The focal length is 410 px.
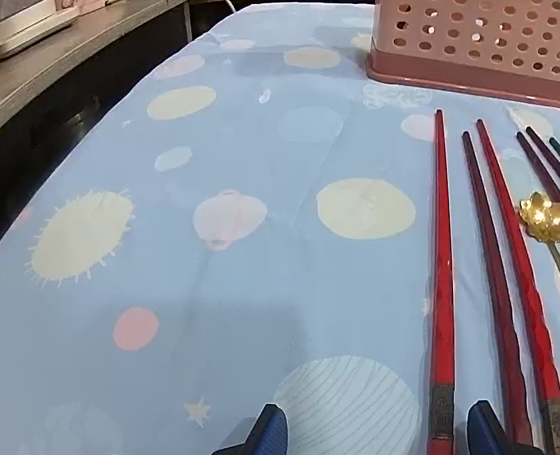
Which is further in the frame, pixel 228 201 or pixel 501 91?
pixel 501 91

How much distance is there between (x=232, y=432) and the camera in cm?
11.8

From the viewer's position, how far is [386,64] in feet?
0.962

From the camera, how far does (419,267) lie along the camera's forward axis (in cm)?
16.0

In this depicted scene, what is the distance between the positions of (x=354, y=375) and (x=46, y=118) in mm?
587

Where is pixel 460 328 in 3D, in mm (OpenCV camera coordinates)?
(65, 36, 137)

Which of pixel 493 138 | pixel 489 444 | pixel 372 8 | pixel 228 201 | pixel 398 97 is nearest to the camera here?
pixel 489 444

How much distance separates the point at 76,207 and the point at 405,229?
178 mm

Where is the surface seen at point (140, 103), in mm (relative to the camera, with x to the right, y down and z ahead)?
(-114, -100, 308)

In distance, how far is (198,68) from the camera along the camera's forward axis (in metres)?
0.346

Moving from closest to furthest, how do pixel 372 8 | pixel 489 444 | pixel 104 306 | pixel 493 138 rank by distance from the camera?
pixel 489 444
pixel 104 306
pixel 493 138
pixel 372 8

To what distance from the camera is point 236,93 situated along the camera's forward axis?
0.968 feet

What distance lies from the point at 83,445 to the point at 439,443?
0.393 ft

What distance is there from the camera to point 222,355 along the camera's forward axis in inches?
5.48

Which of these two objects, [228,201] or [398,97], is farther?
[398,97]

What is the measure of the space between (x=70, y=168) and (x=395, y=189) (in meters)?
0.209

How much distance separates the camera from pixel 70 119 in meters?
0.541

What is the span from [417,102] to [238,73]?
0.145 m

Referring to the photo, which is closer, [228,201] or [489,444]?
[489,444]

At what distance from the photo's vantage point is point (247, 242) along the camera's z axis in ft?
0.587

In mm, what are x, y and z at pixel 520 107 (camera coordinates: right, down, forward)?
(175, -101, 270)

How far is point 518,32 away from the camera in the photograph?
24.8cm

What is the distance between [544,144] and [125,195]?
255mm
